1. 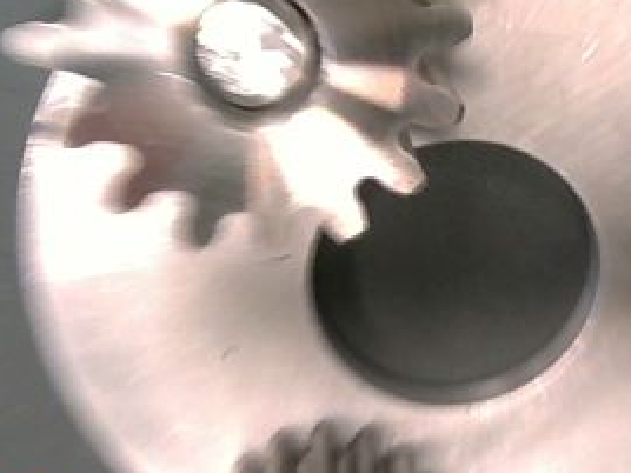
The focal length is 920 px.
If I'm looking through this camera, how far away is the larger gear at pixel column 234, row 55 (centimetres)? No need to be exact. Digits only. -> 13
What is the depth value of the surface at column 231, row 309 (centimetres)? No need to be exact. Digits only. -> 16
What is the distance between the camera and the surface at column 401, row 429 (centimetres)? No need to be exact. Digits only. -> 17
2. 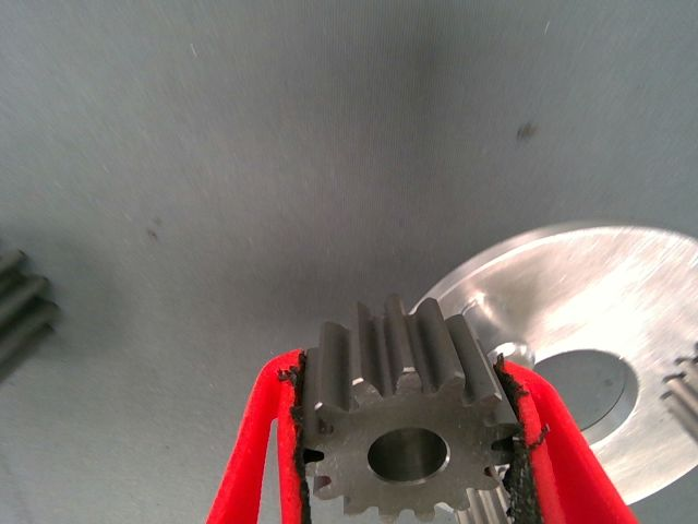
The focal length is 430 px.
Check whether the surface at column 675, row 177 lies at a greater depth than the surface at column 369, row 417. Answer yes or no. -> Yes.
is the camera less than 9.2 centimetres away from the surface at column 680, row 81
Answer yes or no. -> No.
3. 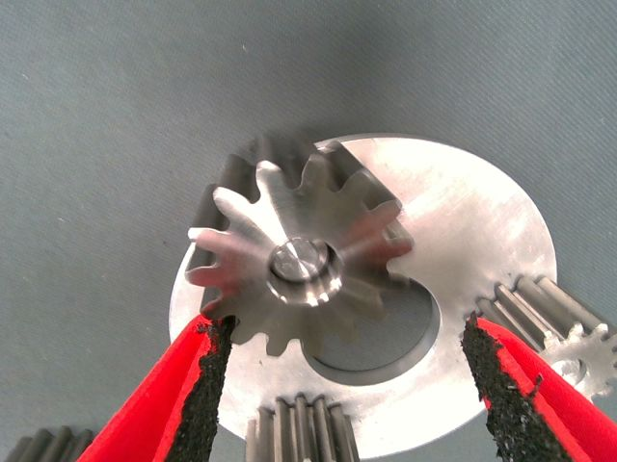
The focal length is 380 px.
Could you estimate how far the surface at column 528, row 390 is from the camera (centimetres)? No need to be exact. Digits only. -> 7
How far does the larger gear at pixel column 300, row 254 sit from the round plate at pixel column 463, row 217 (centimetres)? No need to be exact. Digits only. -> 6
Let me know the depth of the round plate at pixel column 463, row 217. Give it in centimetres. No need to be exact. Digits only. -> 12
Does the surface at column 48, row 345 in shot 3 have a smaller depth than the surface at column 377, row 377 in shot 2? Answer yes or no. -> No.
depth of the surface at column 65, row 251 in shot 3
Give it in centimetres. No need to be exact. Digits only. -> 12
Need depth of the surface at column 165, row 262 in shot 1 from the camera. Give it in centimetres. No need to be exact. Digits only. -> 16
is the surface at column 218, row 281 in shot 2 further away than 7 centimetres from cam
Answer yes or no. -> Yes.
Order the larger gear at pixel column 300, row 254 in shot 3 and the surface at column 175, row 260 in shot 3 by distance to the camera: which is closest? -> larger gear at pixel column 300, row 254 in shot 3
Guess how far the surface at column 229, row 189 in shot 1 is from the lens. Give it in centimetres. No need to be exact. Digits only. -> 14
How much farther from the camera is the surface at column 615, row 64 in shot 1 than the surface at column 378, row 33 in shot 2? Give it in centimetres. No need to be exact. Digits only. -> 3
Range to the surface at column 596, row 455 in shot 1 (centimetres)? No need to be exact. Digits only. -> 18
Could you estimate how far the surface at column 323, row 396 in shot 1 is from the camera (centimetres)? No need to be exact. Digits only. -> 17
